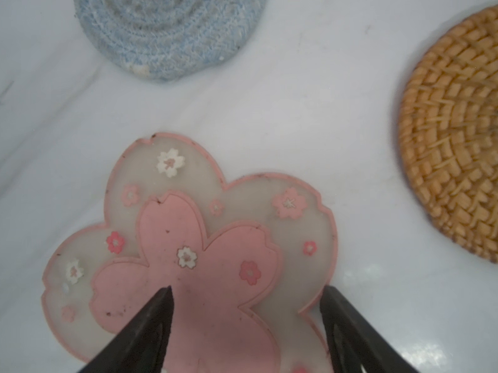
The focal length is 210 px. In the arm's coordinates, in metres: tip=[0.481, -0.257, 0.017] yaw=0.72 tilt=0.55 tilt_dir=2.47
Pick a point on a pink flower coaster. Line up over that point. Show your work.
Pink flower coaster: pixel (238, 242)
Spot straight below the gripper: (248, 297)
Gap right in the image ≈ -0.005 m
Gap up in the image ≈ 0.023 m
Image right, in the arm's axes = (cos(yaw), sin(yaw)) = (cos(0.72), sin(0.72)) = (0.752, 0.659)
Image up, in the arm's axes = (-sin(yaw), cos(yaw)) = (-0.659, 0.752)
Move = gap right × image right + gap up × image up = -0.005 × (0.752, 0.659) + 0.023 × (-0.659, 0.752) = (-0.019, 0.014) m
Target = tip + move = (0.481, -0.257) + (-0.019, 0.014) = (0.462, -0.243) m
Length of the move = √((-0.019)² + 0.014²) = 0.024 m
Lined up before moving (within 0.02 m)? 0.024 ≥ 0.02, so no
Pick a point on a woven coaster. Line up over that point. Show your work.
Woven coaster: pixel (164, 39)
Spot straight below the gripper: (248, 297)
Gap right in the image ≈ -0.046 m
Gap up in the image ≈ 0.122 m
Image right, in the arm's axes = (cos(yaw), sin(yaw)) = (cos(0.72), sin(0.72)) = (0.752, 0.659)
Image up, in the arm's axes = (-sin(yaw), cos(yaw)) = (-0.659, 0.752)
Move = gap right × image right + gap up × image up = -0.046 × (0.752, 0.659) + 0.122 × (-0.659, 0.752) = (-0.115, 0.061) m
Target = tip + move = (0.481, -0.257) + (-0.115, 0.061) = (0.366, -0.196) m
Length of the move = √((-0.115)² + 0.061²) = 0.130 m
Lined up before moving (within 0.02 m)? 0.130 ≥ 0.02, so no
